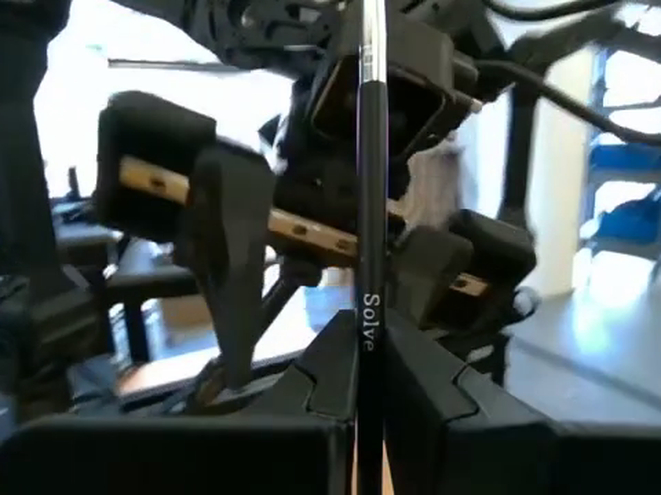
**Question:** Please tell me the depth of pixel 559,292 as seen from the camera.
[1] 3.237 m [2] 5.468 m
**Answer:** [1] 3.237 m

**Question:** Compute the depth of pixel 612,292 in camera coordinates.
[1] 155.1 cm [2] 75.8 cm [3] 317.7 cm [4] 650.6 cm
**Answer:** [3] 317.7 cm

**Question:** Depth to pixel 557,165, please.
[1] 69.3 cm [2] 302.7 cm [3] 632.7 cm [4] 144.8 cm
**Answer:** [2] 302.7 cm

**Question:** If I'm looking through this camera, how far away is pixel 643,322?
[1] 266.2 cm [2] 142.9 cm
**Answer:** [1] 266.2 cm

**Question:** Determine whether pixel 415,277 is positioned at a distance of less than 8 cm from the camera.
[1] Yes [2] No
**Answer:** [2] No

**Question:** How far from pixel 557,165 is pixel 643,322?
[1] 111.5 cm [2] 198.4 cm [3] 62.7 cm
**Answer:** [1] 111.5 cm

